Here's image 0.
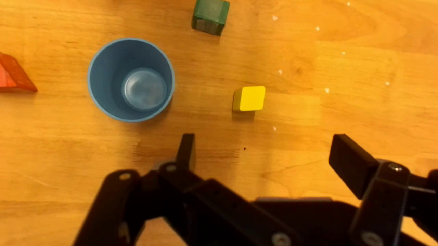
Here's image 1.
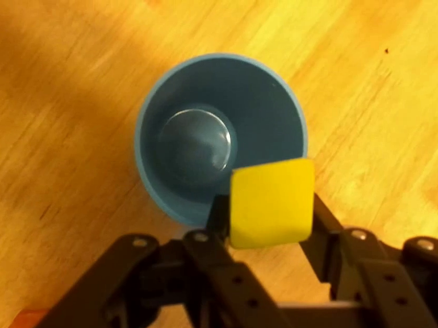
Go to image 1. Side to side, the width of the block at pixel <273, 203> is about 3 cm.
